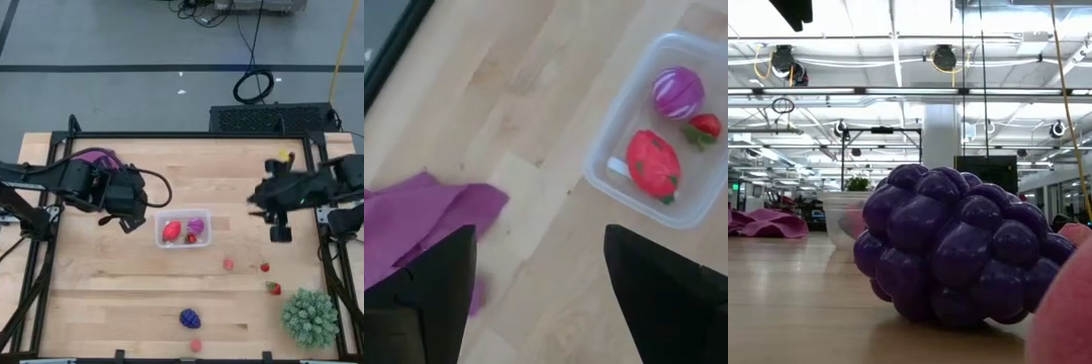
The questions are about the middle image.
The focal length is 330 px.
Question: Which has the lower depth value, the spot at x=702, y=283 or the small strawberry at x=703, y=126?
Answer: the spot at x=702, y=283

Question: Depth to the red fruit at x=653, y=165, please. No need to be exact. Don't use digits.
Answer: thirty-two centimetres

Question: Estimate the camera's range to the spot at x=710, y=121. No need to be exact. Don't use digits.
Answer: thirty-four centimetres

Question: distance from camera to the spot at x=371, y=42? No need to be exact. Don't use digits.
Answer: one hundred forty-five centimetres

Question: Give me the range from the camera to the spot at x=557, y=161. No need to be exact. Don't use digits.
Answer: thirty-nine centimetres

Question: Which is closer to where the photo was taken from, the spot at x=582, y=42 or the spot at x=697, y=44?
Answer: the spot at x=697, y=44

